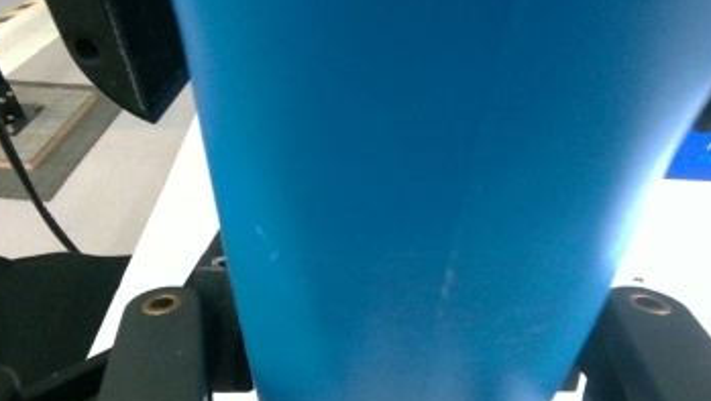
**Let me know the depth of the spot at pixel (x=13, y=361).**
I'd say 26.1 cm.

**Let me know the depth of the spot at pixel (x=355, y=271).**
I'd say 5.2 cm.

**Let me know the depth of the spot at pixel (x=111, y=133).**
I'd say 136.1 cm.

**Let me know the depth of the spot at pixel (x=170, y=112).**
I'd say 146.6 cm.

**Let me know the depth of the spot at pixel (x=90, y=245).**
I'd say 103.7 cm.

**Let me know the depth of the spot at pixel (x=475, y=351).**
I'd say 6.1 cm.

